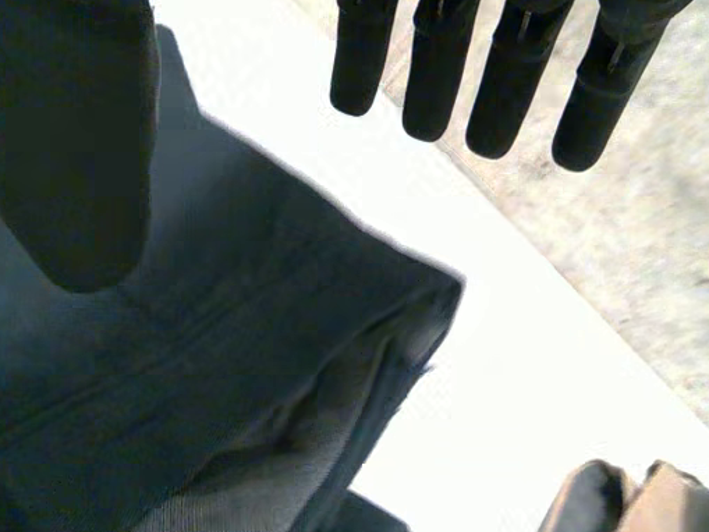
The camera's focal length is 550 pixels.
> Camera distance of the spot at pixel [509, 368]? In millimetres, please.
427 mm, roughly.
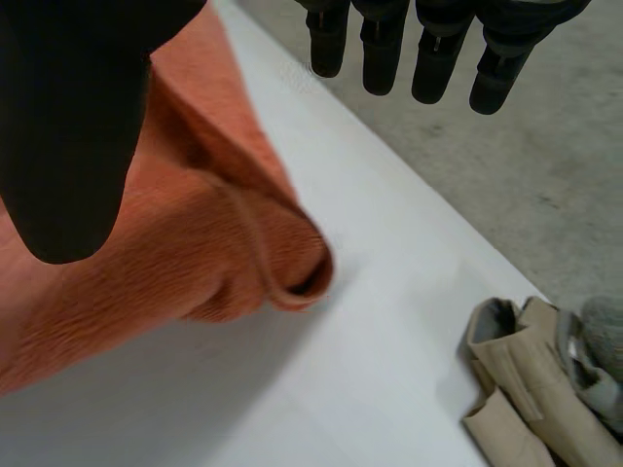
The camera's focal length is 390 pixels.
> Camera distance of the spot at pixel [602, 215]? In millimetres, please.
568 mm, roughly.
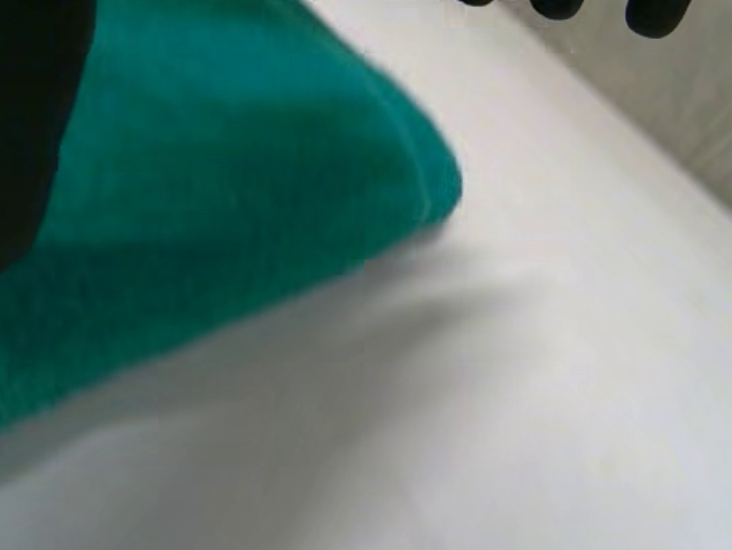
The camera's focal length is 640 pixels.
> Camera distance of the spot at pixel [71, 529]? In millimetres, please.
136 mm, roughly.
